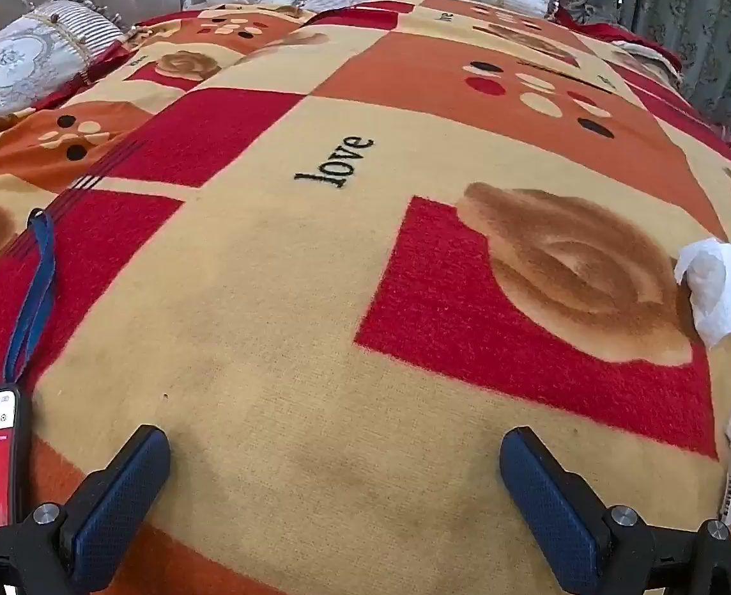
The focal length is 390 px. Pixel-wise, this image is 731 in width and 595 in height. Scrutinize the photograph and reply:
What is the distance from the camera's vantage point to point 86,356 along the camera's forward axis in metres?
0.117

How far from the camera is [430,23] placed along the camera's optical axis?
45.2cm

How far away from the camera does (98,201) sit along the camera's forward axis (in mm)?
176

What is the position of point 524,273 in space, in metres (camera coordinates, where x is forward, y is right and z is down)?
(0.155, 0.066, -0.011)

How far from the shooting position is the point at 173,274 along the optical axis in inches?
5.67

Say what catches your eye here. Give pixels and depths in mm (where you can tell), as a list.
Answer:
- blue strap [34, 297]: 125 mm
- tissue [724, 291]

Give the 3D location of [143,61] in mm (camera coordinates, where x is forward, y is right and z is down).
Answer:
(591, -427, -484)

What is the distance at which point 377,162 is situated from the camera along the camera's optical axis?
199 mm

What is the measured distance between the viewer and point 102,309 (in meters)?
0.131

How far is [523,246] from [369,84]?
0.621 ft

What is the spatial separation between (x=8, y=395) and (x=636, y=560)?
7.40 inches

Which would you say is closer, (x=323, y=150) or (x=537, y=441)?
(x=537, y=441)

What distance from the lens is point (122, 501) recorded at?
2.75 inches

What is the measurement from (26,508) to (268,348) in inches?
4.06

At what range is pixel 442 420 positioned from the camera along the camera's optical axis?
11.4 centimetres

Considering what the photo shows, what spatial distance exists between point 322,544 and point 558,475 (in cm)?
6.4

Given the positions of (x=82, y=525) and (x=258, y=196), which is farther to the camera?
(x=258, y=196)

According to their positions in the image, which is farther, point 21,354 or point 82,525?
point 21,354
